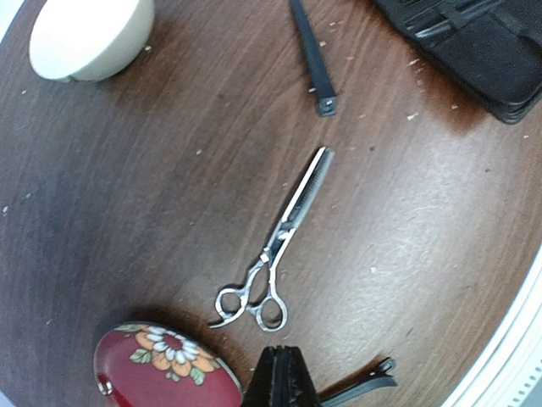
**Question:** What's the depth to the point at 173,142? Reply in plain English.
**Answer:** Depth: 8.3 in.

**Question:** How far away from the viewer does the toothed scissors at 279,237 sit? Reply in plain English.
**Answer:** The camera is 8.3 in from the toothed scissors at 279,237.

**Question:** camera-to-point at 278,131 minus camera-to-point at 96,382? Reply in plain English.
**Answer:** Approximately -1.2 in.

